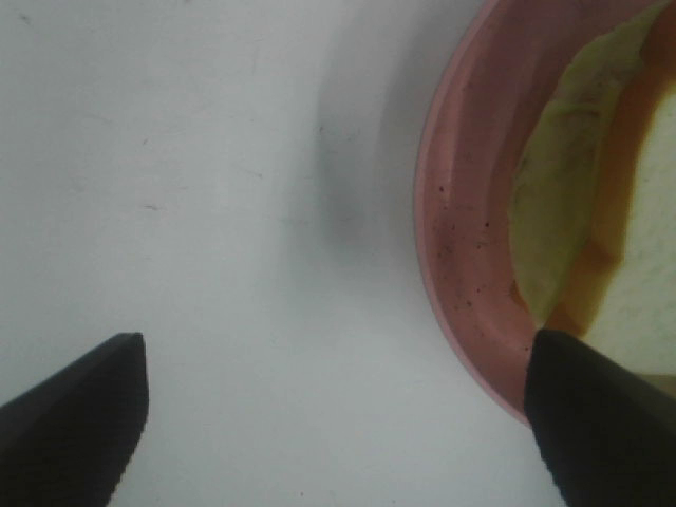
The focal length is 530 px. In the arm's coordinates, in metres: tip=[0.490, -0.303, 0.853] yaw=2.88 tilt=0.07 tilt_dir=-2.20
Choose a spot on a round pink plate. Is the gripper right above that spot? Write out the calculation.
Round pink plate: at (465, 232)
Where the gripper would land: (326, 238)
Error right in the image ≈ 0.055 m
Error up in the image ≈ 0.003 m
Image right, in the arm's axes = (cos(yaw), sin(yaw)) = (cos(2.88), sin(2.88)) = (-0.966, 0.259)
Image up, in the arm's axes = (-sin(yaw), cos(yaw)) = (-0.259, -0.966)
Move = error right × image right + error up × image up = 0.055 × (-0.966, 0.259) + 0.003 × (-0.259, -0.966) = (-0.054, 0.011) m
New position = tip + move = (0.490, -0.303) + (-0.054, 0.011) = (0.436, -0.292) m
Distance to move = √((-0.054)² + 0.011²) = 0.055 m
Lined up (within 0.02 m)? 0.055 ≥ 0.02, so no
